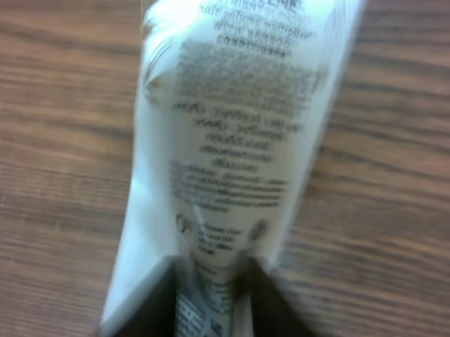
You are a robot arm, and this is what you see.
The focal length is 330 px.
1. Forward distance along the approach axis, fingertips to the white plastic packet?
3.9 cm
2. how much do we shift the wrist sideways to center the fingers on the white plastic packet
1.1 cm right
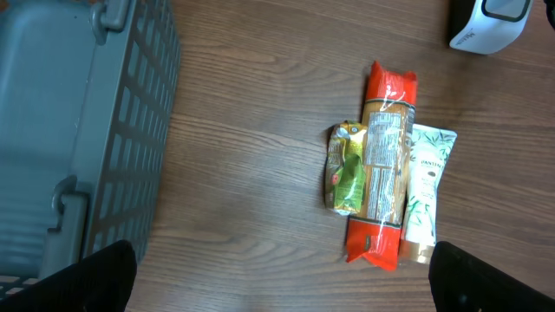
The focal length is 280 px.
3. Forward distance along the approach axis, fingertips to the packet seen at [345, 174]?
26.8 cm
4. how much do we shift the wrist sideways to center the fingers on the packet seen at [345, 174]
9.1 cm right
